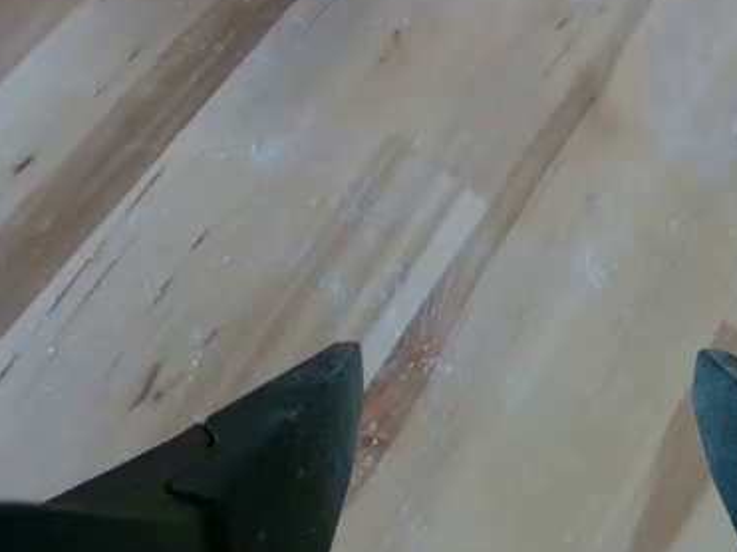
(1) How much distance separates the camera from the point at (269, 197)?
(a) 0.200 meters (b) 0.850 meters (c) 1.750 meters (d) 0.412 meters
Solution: (a) 0.200 meters
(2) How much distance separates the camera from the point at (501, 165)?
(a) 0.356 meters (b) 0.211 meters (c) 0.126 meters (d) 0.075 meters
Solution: (b) 0.211 meters
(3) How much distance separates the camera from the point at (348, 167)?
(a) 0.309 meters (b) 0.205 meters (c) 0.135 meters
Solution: (b) 0.205 meters
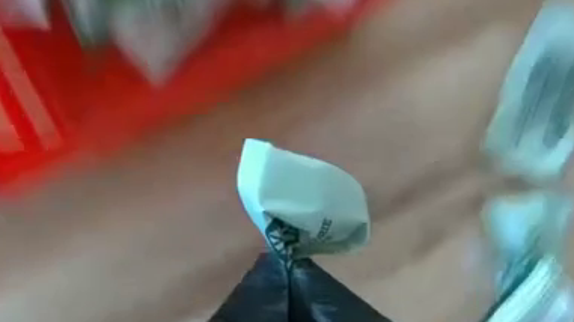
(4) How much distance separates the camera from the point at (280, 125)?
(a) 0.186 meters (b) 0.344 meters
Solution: (a) 0.186 meters
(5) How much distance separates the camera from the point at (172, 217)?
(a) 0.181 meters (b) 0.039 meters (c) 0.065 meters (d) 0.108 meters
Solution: (a) 0.181 meters
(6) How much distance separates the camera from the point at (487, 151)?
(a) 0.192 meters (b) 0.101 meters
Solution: (a) 0.192 meters
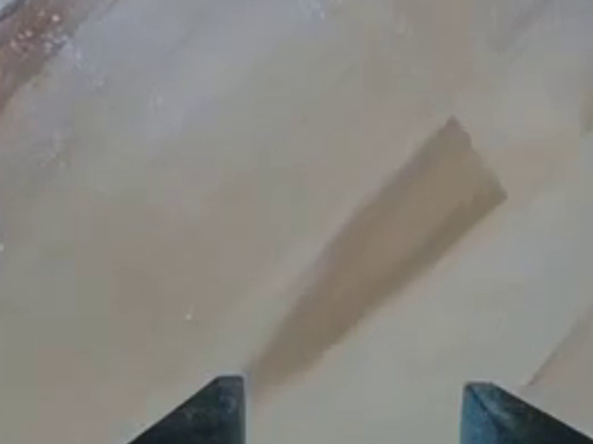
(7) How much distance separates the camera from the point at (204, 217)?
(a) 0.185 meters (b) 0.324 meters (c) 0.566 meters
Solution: (a) 0.185 meters
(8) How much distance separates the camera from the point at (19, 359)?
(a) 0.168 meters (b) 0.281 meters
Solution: (a) 0.168 meters
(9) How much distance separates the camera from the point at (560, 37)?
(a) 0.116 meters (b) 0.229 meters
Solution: (b) 0.229 meters
